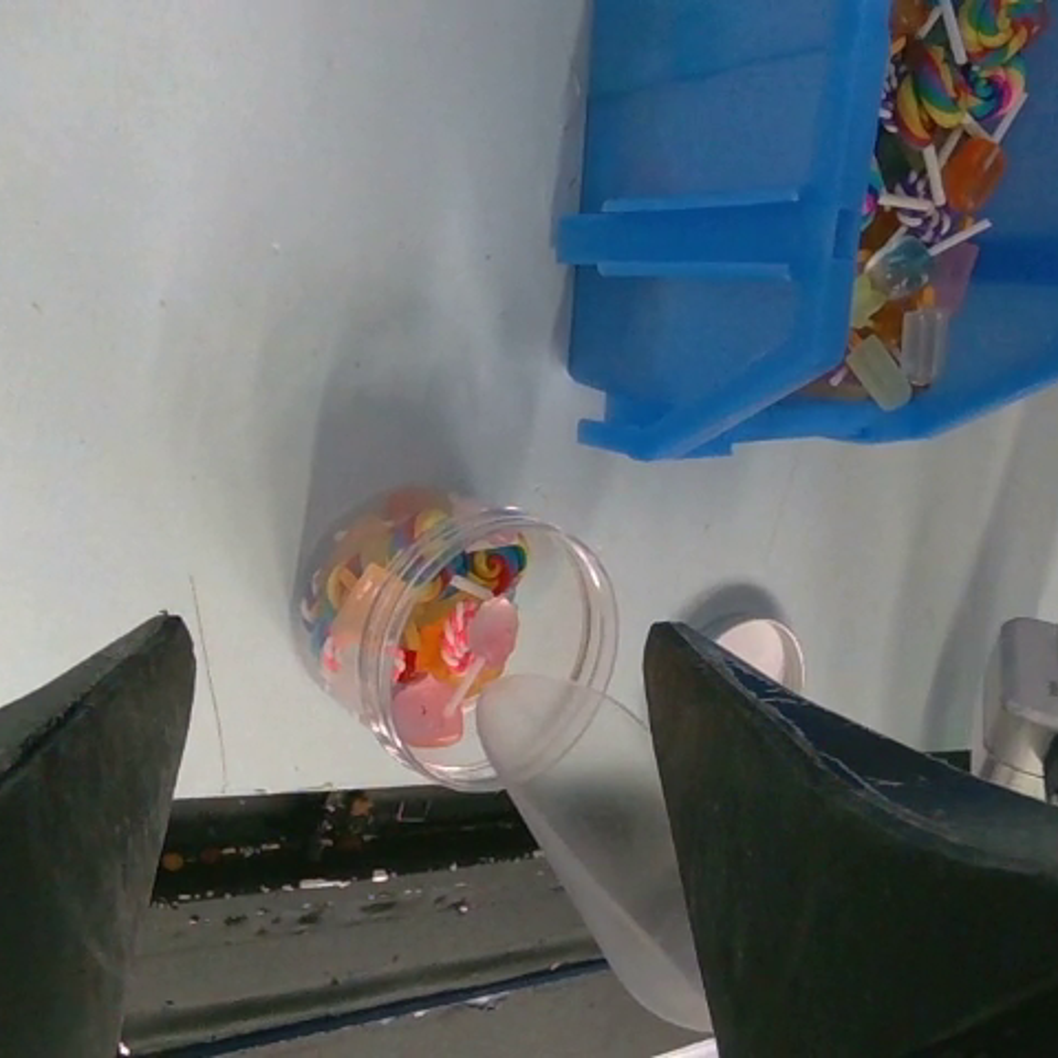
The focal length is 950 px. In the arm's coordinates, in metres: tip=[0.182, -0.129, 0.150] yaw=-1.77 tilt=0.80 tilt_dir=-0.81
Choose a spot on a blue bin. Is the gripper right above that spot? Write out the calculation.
Blue bin: pixel (710, 236)
Where the gripper would land: (156, 481)
Gap right in the image ≈ 0.134 m
Gap up in the image ≈ 0.067 m
Image right, in the arm's axes = (cos(yaw), sin(yaw)) = (cos(-1.77), sin(-1.77)) = (-0.198, -0.980)
Image up, in the arm's axes = (-sin(yaw), cos(yaw)) = (0.980, -0.198)
Move = gap right × image right + gap up × image up = 0.134 × (-0.198, -0.980) + 0.067 × (0.980, -0.198) = (0.039, -0.145) m
New position = tip + move = (0.182, -0.129) + (0.039, -0.145) = (0.221, -0.274) m
Length of the move = √(0.039² + (-0.145)²) = 0.150 m
Lined up (within 0.02 m)? 0.150 ≥ 0.02, so no
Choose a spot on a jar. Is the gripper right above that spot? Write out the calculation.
Jar: pixel (457, 596)
Where the gripper would land: (156, 481)
Gap right in the image ≈ 0.079 m
Gap up in the image ≈ -0.038 m
Image right, in the arm's axes = (cos(yaw), sin(yaw)) = (cos(-1.77), sin(-1.77)) = (-0.198, -0.980)
Image up, in the arm's axes = (-sin(yaw), cos(yaw)) = (0.980, -0.198)
Move = gap right × image right + gap up × image up = 0.079 × (-0.198, -0.980) + (-0.038) × (0.980, -0.198) = (-0.053, -0.070) m
New position = tip + move = (0.182, -0.129) + (-0.053, -0.070) = (0.129, -0.199) m
Length of the move = √((-0.053)² + (-0.070)²) = 0.088 m
Lined up (within 0.02 m)? 0.088 ≥ 0.02, so no
